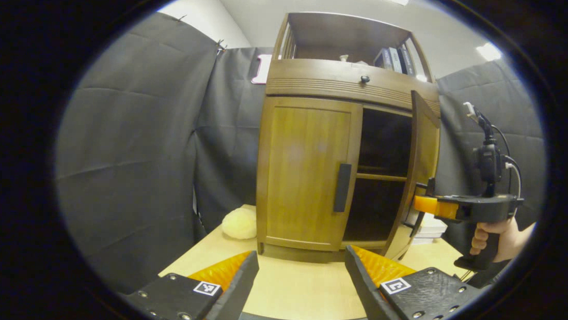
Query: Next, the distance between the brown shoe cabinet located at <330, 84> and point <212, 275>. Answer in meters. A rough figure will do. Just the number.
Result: 0.45
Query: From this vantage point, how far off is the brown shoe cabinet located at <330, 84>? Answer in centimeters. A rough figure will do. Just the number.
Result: 37
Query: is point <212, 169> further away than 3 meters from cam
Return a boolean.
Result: false
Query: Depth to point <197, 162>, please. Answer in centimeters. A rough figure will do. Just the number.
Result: 109
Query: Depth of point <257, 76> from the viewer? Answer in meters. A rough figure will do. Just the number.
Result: 0.97
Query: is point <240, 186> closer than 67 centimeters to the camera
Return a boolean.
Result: false
